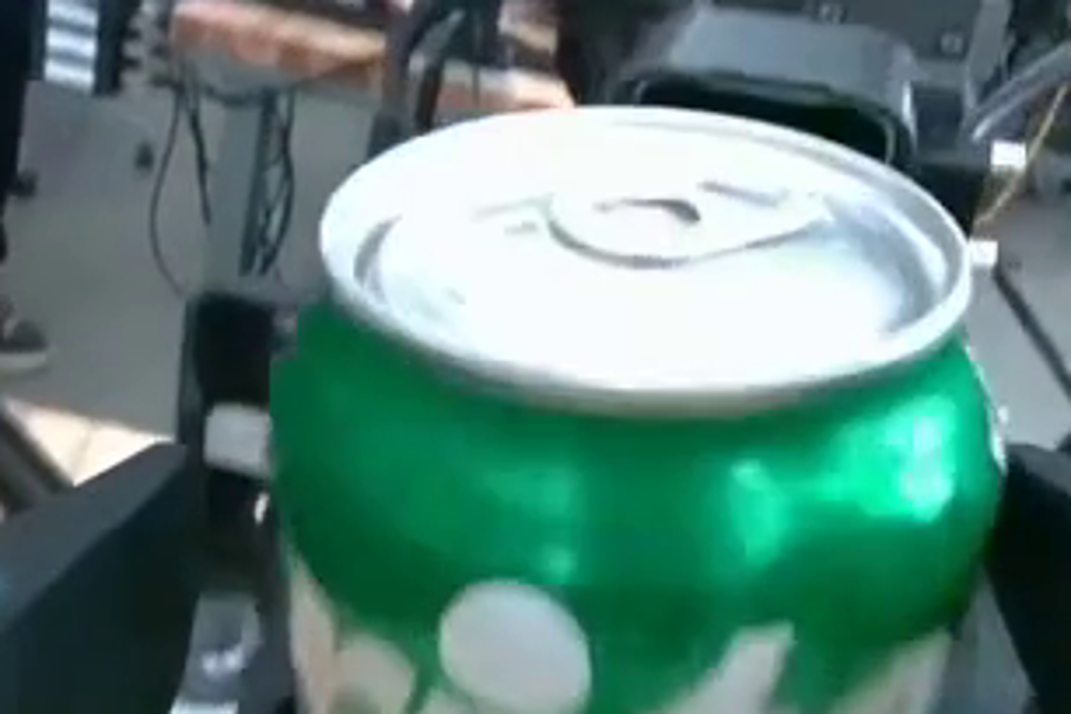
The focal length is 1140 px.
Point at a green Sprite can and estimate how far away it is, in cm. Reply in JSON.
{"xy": [628, 565], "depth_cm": 7.9}
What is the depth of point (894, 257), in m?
0.096
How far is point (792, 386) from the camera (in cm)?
8.0
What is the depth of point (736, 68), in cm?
18.7
